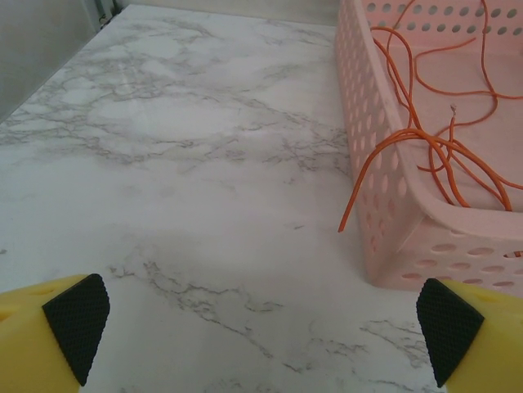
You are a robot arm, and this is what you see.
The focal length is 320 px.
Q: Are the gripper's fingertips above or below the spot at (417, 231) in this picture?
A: The gripper's fingertips appear below the spot at (417, 231) in the picture.
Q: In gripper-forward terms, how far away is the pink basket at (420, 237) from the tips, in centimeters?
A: It's 3.0 centimeters.
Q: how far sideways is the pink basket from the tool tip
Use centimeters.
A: It comes to 5.9 centimeters to the right.
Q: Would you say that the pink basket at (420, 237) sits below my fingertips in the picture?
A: No.
